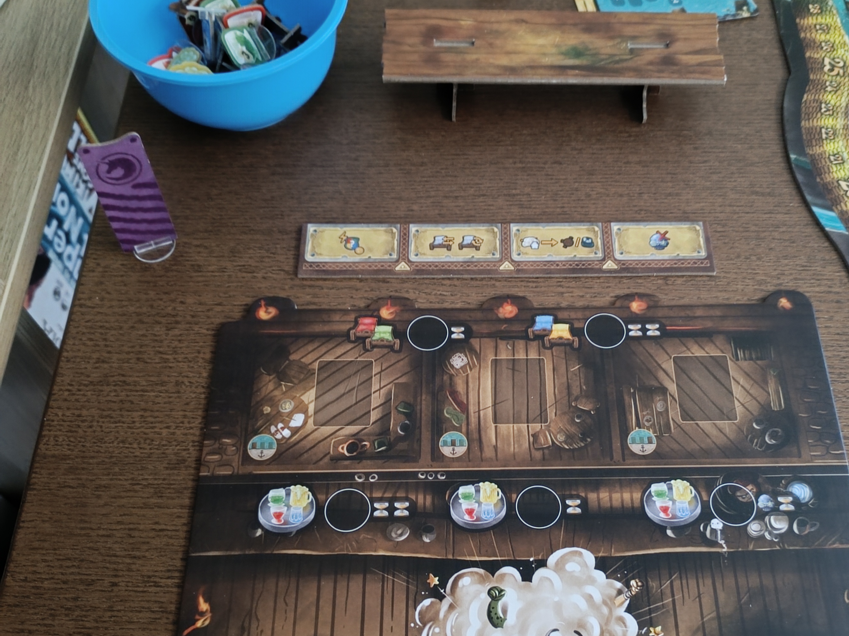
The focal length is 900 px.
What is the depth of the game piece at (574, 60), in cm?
46.8
